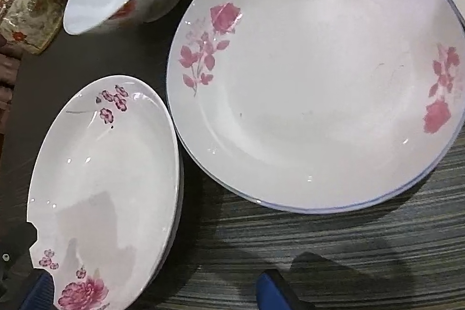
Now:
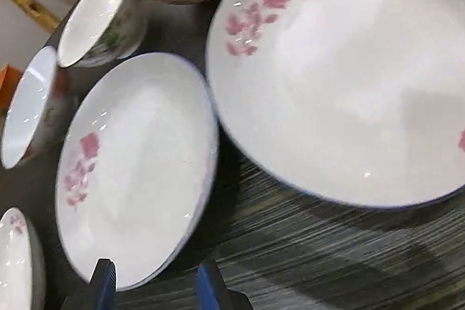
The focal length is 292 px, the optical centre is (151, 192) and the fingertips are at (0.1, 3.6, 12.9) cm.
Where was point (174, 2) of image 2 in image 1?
out of view
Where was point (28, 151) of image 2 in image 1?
[124, 9]
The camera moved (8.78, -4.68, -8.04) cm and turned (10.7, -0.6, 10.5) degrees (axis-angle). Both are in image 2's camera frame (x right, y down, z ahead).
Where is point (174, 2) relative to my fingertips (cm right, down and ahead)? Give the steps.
Match in image 1: out of view, so can't triangulate
Estimated depth ≈ 18.5 cm
Right of the camera ≈ 1.8 cm
Down from the camera ≈ -14.4 cm
From the fingertips = (right, down, depth) − fingertips = (1.8, -14.4, 18.5) − (0.1, 3.6, 12.9) = (1.7, -18.0, 5.6) cm
Between the fingers? no
